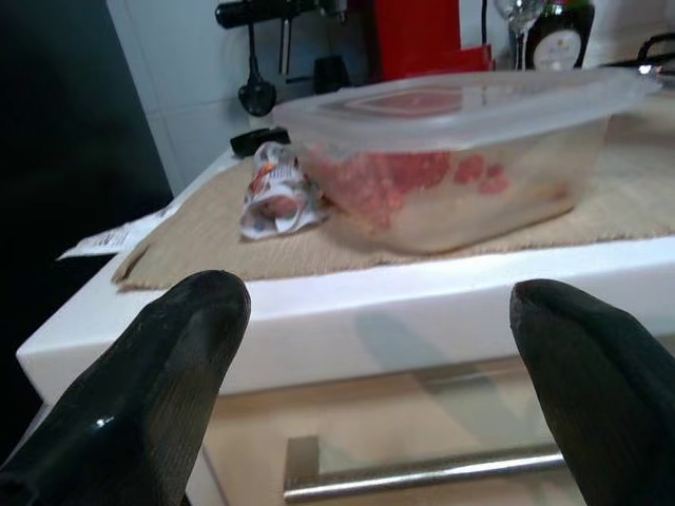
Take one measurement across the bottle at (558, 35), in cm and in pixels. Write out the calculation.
Physical size ≈ 8.0 cm
Edges: (528, 35), (589, 35)
Size in the image = 589 − 528 = 61 px
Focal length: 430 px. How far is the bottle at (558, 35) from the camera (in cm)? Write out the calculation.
Depth = focal length × physical size / size in the image = 430 × 8.0 / 61 = 56.4 cm
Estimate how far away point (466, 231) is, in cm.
17.5
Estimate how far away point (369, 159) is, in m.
0.160
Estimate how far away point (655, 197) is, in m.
0.199
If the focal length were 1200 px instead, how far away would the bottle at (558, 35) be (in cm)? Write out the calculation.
Depth = focal length × physical size / size in the image = 1200 × 8.0 / 61 = 157.4 cm
